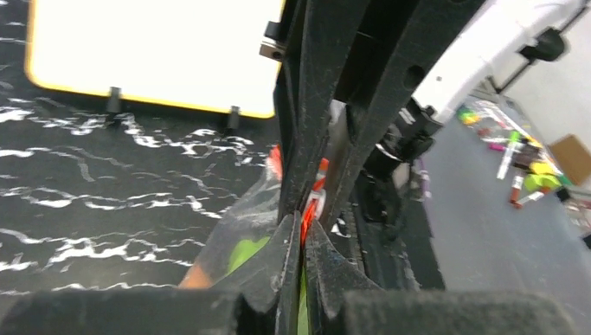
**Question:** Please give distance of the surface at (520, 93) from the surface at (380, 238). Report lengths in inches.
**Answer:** 98.6 inches

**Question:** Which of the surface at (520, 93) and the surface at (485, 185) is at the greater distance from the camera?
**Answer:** the surface at (520, 93)

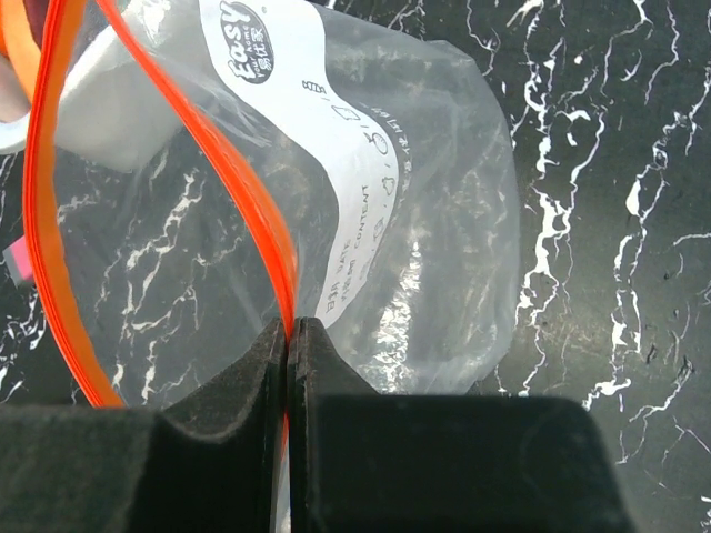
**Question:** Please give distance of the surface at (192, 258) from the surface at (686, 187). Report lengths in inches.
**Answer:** 15.6 inches

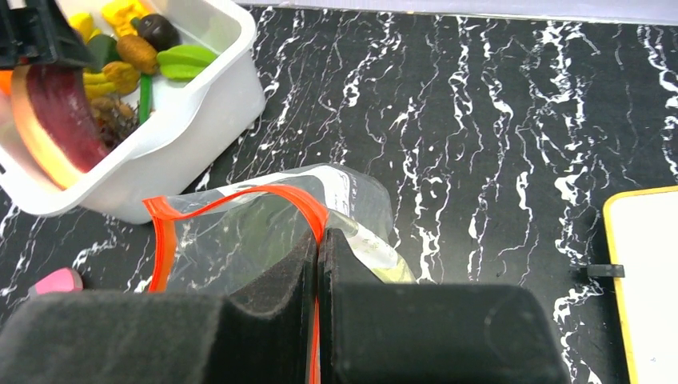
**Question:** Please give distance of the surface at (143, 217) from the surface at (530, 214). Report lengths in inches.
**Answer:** 19.4 inches

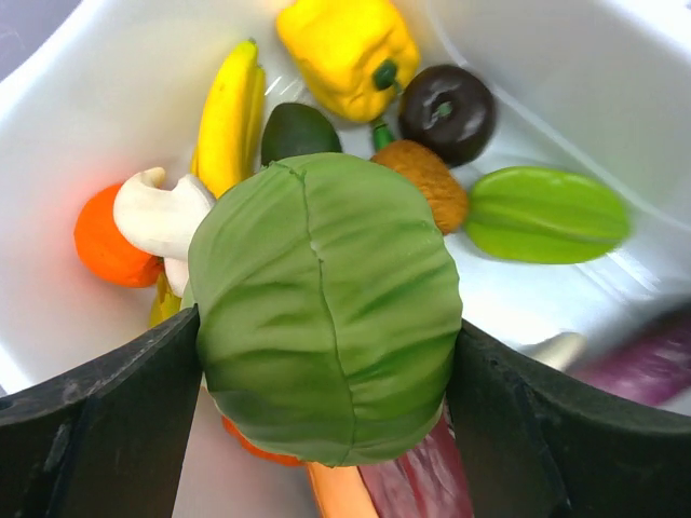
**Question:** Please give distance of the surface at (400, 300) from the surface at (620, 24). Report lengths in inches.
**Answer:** 6.2 inches

